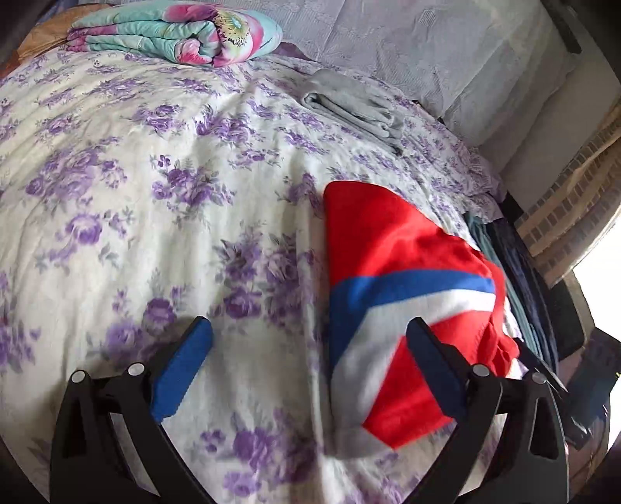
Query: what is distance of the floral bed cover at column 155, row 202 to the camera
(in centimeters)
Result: 11.8 cm
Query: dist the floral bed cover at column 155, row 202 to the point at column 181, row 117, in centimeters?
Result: 10.1 cm
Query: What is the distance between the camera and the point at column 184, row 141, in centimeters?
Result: 15.7 cm
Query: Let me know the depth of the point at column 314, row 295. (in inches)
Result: 5.3 in
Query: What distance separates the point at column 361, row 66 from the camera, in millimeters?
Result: 557 mm
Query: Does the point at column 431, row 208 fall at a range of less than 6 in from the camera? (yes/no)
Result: no
